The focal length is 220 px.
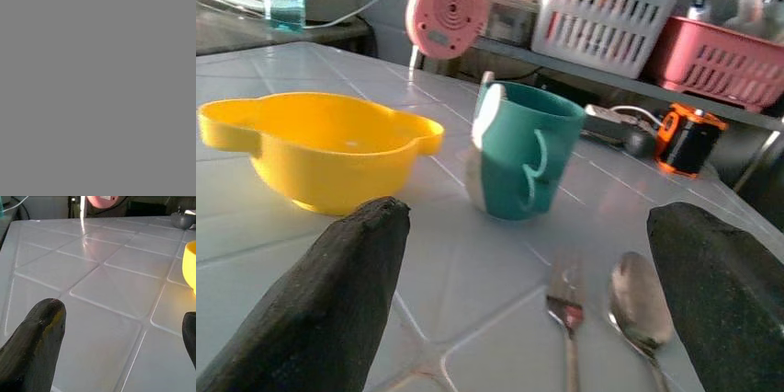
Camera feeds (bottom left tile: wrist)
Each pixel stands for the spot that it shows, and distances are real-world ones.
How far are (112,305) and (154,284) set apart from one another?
0.270ft

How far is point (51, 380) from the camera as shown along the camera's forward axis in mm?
85

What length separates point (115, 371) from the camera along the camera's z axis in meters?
0.166

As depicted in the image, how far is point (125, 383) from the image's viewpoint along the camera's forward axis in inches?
6.15

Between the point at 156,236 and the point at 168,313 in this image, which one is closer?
the point at 168,313

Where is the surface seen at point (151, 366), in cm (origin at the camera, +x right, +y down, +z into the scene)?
(4.3, 5.9, 17.0)

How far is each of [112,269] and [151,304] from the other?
0.366ft

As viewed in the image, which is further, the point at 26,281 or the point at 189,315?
the point at 26,281

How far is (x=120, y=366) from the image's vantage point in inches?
6.70

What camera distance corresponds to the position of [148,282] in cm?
30.2

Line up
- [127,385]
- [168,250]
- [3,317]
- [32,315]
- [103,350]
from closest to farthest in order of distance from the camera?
1. [32,315]
2. [127,385]
3. [103,350]
4. [3,317]
5. [168,250]

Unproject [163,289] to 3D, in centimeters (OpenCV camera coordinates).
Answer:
(8.8, -0.6, 28.3)

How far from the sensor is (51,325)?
0.081m

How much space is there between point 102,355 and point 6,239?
409mm

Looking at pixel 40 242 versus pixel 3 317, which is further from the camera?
pixel 40 242

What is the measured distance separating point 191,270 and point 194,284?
17 mm

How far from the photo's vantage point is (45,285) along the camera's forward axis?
0.956 feet

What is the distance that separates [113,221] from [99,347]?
0.525 meters

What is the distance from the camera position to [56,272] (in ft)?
1.081

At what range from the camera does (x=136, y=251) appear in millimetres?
415

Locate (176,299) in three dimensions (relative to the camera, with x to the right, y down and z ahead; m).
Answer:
(0.097, 0.007, 0.260)

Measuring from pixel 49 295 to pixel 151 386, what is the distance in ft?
0.547

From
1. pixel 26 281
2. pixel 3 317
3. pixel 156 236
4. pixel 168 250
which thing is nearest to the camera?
pixel 3 317
